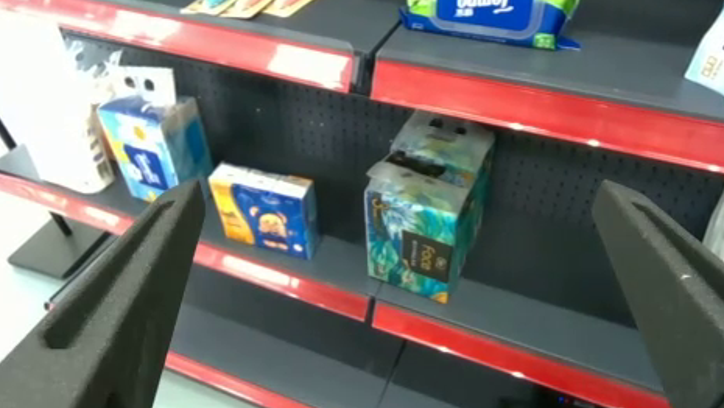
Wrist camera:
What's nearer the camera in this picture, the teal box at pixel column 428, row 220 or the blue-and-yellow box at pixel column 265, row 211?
The teal box.
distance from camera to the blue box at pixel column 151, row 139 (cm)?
77.7 cm.
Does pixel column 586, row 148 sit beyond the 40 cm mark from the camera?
Yes.
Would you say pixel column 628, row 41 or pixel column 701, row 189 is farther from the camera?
Pixel column 701, row 189.
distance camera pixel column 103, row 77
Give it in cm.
81.5 cm.
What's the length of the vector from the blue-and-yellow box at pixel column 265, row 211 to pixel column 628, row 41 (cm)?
50.8 cm.
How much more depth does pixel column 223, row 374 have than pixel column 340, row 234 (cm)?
15.7 cm.
